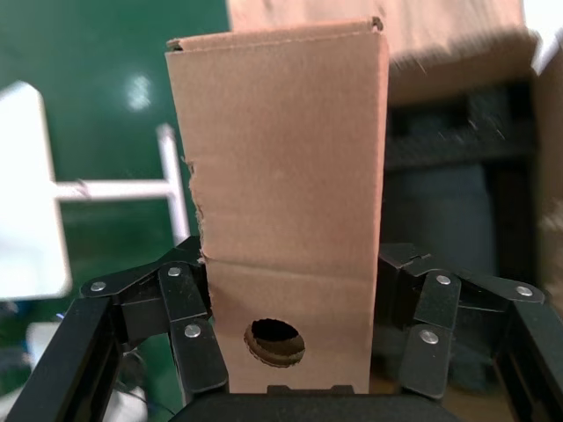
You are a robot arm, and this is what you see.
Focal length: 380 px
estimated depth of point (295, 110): 9.9 centimeters
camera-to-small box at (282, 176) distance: 10.7 centimeters
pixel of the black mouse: black mouse not found
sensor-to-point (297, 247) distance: 11.6 centimeters
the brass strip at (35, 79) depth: can't see any brass strip
